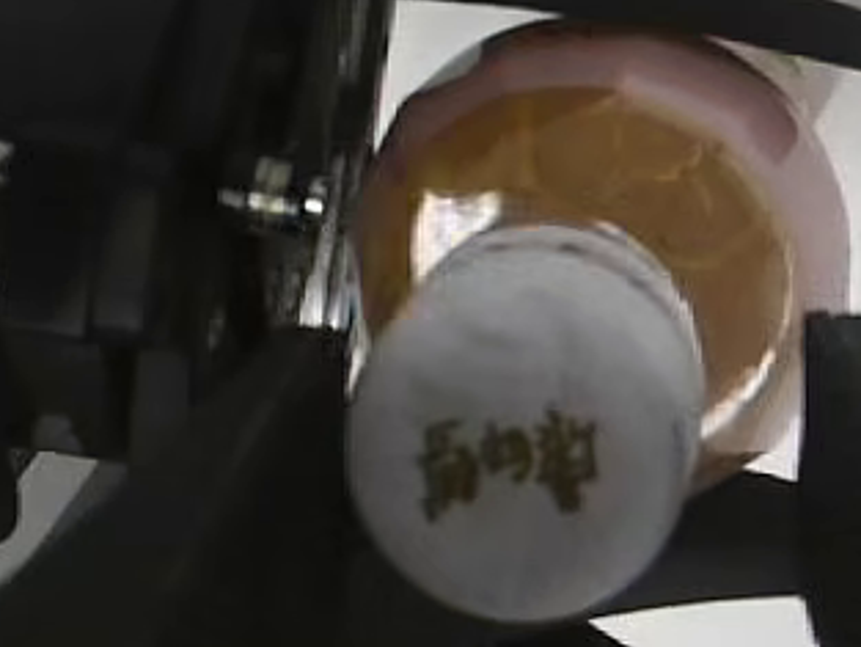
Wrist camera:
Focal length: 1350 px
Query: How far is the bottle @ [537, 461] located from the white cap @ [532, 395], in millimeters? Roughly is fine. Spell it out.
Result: five millimetres
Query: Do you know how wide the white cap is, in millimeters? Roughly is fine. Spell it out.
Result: twenty-eight millimetres
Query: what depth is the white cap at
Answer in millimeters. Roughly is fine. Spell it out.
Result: one hundred seven millimetres
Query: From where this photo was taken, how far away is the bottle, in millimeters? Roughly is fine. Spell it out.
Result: one hundred eight millimetres
